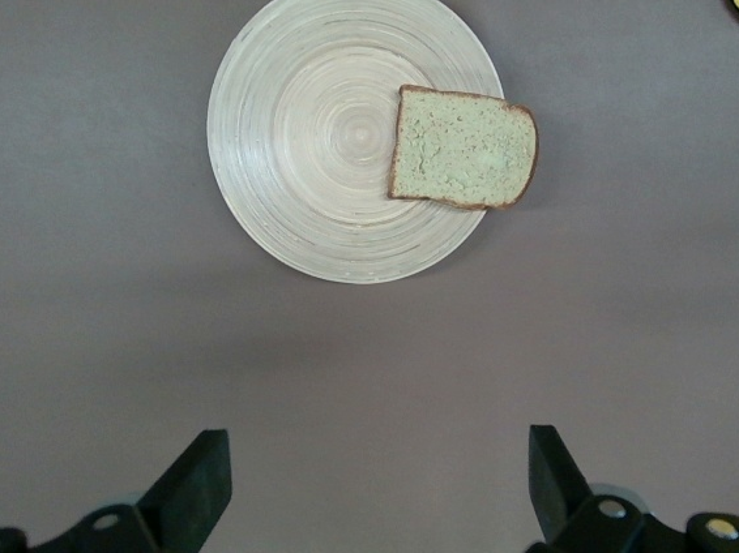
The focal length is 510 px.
from the fingertips, is the bread near <466, 148> under 20 cm away
(Y/N) N
left or right to line up w/ the plate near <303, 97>? Left
Compute the distance along the gripper's forward axis from the finger tips to the plate. Measure in cm. 38.0 cm
